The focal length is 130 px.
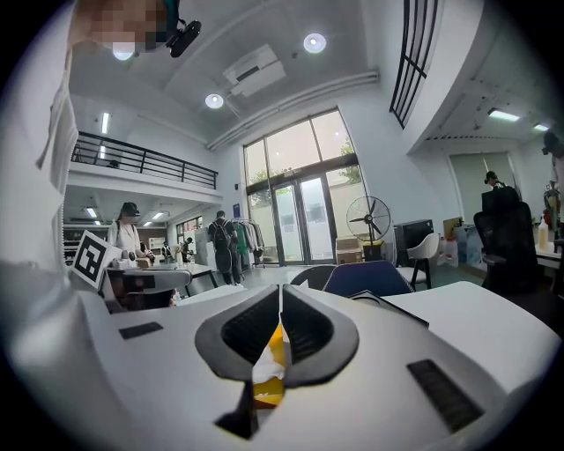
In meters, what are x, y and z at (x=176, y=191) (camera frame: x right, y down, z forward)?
(-2.978, -0.802, 3.156)

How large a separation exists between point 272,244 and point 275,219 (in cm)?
74.4

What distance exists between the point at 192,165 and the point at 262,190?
258.2 centimetres

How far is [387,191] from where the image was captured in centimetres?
250.8

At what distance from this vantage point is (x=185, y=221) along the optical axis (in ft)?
18.654

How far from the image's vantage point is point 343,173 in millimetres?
3207

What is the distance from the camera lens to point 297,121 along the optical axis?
3.764 m

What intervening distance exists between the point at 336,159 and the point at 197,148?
483.1 cm

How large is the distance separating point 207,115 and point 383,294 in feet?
21.198

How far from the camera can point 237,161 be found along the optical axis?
437.3 centimetres

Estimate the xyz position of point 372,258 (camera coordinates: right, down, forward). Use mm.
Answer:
(1813, 779, 2354)

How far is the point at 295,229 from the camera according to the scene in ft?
12.065

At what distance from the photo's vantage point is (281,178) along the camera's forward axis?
3.849m

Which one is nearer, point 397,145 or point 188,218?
point 397,145

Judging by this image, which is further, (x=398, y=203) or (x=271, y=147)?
(x=271, y=147)

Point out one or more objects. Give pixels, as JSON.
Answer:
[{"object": "yellow tray", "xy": [265, 394]}]

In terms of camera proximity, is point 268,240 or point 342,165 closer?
point 342,165

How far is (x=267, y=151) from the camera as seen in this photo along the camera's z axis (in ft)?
13.691
